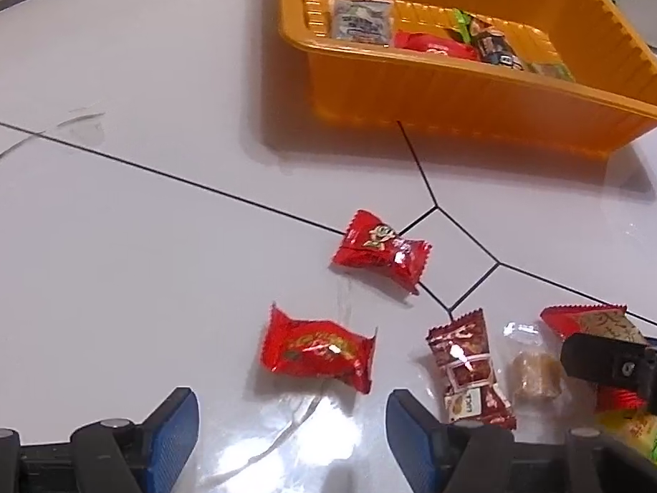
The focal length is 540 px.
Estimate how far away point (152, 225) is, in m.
0.252
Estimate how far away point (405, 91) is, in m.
0.276
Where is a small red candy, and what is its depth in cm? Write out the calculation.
Pixel: (369, 244)
Endpoints: (345, 235), (425, 265)
Size in the image = sqrt((425 - 345)^2 + (265 - 235)^2) = 85 px
Physical size: about 4.0 cm
Depth = focal length * physical size / size in the image = 540 * 4.0 / 85 = 25.4 cm
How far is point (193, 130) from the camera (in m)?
0.289
